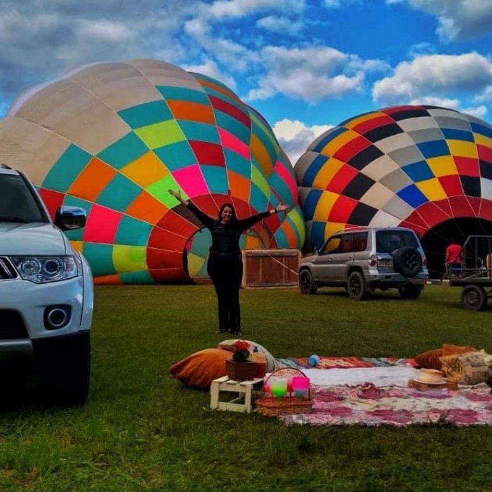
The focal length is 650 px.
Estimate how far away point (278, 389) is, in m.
4.457
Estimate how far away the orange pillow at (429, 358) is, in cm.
594.5
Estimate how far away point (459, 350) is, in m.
5.730
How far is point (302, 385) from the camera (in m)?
4.473
